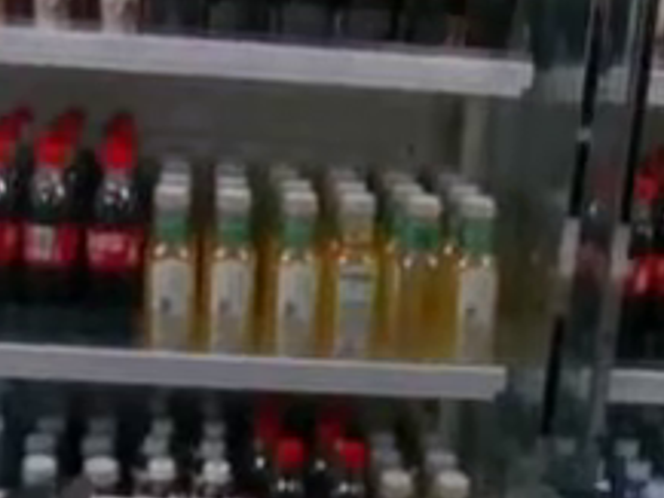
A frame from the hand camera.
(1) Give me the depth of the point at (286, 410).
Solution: About 132.4 centimeters.
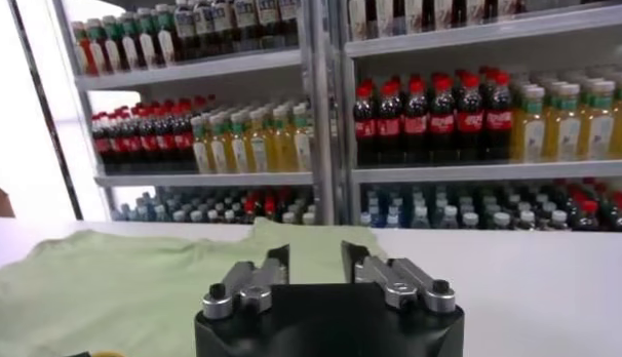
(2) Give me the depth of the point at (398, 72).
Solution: About 119.8 centimeters.
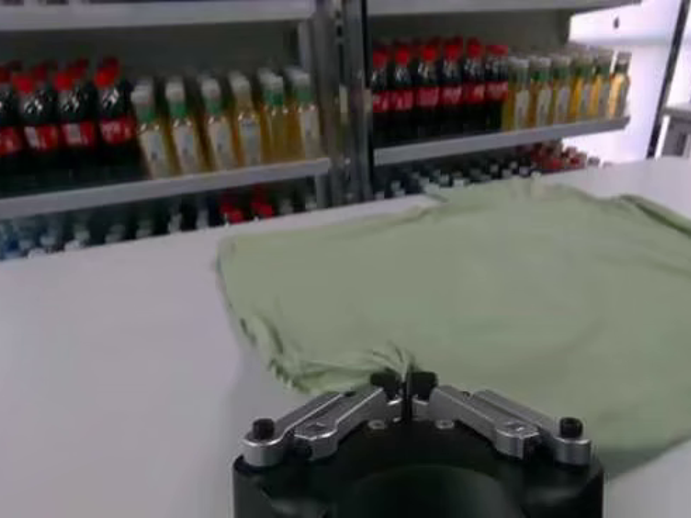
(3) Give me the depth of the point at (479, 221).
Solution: About 62.5 centimeters.
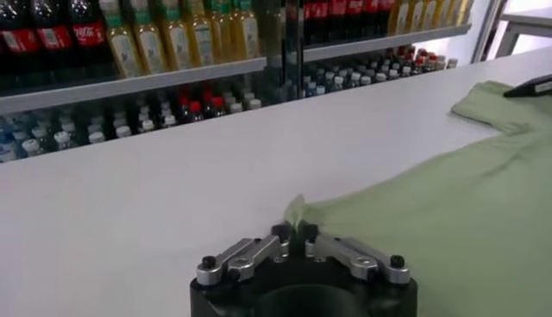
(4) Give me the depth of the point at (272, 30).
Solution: About 85.3 centimeters.
